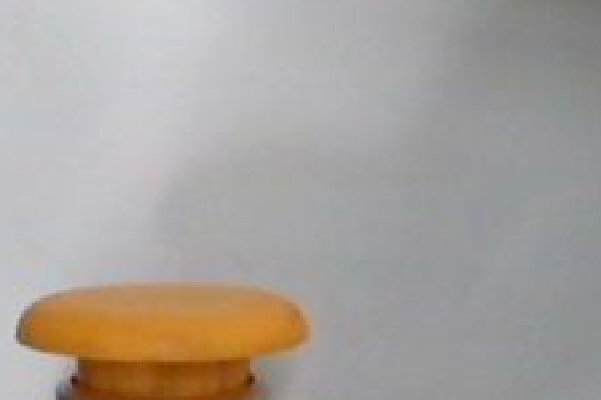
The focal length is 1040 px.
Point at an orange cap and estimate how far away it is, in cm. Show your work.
Location: (154, 342)
Edges: (25, 344), (296, 344)
Size in the image = 296 - 25 = 271 px
Physical size ≈ 3.7 cm
Depth = focal length · physical size / size in the image = 1040 · 3.7 / 271 = 14.2 cm
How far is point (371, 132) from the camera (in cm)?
19.9
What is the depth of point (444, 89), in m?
0.199
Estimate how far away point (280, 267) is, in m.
0.202
